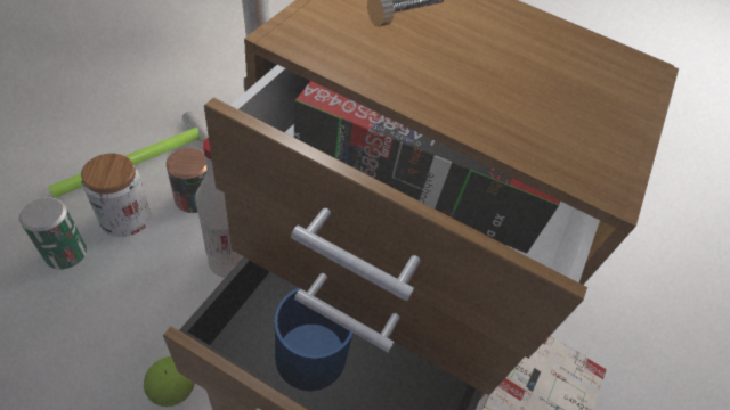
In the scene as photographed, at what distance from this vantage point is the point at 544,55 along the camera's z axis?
49.2cm

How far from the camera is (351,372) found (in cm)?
63.3

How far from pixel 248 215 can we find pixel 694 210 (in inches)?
44.05

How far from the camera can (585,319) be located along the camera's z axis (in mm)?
998

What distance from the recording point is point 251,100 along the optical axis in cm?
45.4

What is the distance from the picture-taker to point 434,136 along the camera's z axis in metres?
0.41

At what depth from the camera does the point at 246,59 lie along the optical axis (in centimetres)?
46.3

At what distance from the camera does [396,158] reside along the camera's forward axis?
1.532 feet

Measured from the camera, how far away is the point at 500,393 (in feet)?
2.87

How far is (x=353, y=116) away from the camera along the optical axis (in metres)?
0.46

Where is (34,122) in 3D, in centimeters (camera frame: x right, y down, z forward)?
(-67.7, -17.0, 112.7)

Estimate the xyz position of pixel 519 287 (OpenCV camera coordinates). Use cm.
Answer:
(10.8, 5.8, 37.0)

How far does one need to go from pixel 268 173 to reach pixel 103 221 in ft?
2.11

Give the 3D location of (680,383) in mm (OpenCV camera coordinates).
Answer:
(568, 321, 941)
